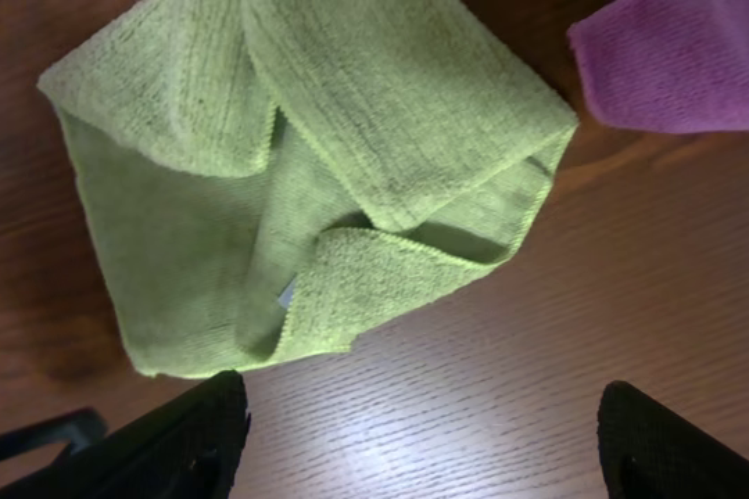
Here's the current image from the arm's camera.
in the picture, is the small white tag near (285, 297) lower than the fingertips no
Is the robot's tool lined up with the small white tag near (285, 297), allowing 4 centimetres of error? no
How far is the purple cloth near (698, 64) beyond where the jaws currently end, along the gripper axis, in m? about 0.101 metres
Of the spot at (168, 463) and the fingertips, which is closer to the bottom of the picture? the spot at (168, 463)
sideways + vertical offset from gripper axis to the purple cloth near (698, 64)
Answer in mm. right by 98 millimetres; up by 65 millimetres
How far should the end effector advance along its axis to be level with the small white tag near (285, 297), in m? about 0.118 metres
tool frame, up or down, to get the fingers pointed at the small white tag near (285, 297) down
